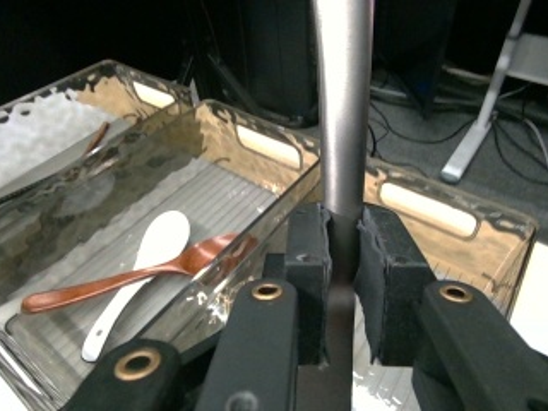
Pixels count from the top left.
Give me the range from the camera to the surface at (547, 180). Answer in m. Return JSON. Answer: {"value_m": 1.228}
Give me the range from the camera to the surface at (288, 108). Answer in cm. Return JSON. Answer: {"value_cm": 154.2}
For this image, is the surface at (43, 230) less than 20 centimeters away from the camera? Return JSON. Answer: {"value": false}
